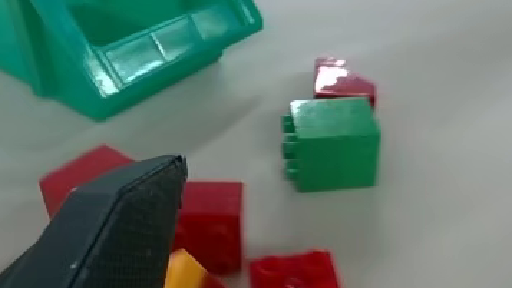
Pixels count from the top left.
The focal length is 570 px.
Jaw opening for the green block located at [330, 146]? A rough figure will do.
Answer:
around 4 centimeters
